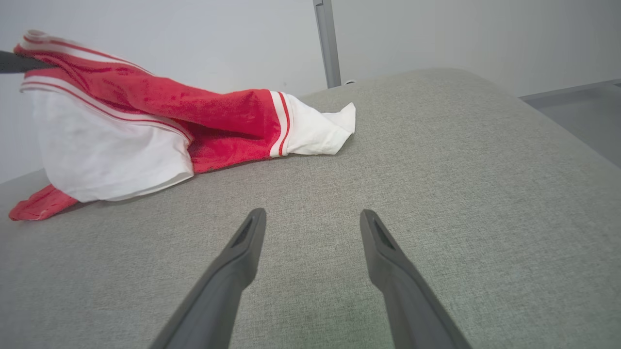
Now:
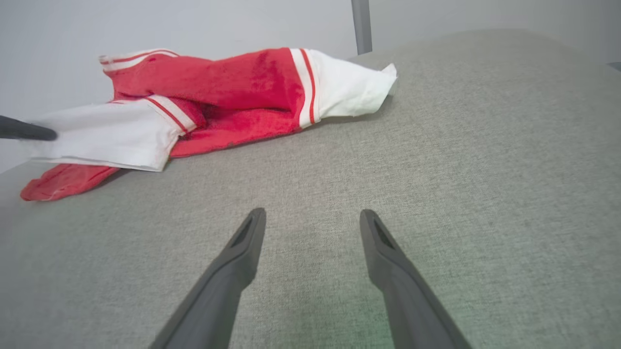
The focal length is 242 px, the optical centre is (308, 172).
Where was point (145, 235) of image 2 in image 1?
[133, 249]
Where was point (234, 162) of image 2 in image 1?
[212, 185]
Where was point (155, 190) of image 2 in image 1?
[141, 210]
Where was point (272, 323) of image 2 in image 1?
[240, 313]
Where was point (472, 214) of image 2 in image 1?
[395, 224]
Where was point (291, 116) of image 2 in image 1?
[263, 145]
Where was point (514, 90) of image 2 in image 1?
[439, 126]
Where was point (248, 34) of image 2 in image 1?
[228, 66]
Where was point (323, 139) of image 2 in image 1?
[288, 165]
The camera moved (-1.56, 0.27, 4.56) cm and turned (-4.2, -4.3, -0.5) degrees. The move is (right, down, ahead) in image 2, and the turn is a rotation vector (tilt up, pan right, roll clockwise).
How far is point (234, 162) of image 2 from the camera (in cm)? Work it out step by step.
In image 1: (212, 185)
Lens distortion: small
Corrected for the turn = (212, 185) rotated by (4.2, 4.3, 0.5) degrees = (233, 166)
Disparity in y = 166 - 162 = 4 px, too small to triangulate
Depth by eye ≈ 22.5 cm
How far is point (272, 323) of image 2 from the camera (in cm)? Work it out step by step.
In image 1: (240, 313)
Lens distortion: small
Corrected for the turn = (240, 313) rotated by (4.2, 4.3, 0.5) degrees = (260, 287)
Disparity in y = 287 - 323 = -36 px
Pixels from centre = 287 - 172 = 115 px
Depth = (focal length * move down - pixels from centre * move ahead) / disparity = (242 * 0.27 - 115 * 4.56) / (-36) = (65.34 - 524.4) / (-36) = -459.06 / (-36) = 12.8 cm
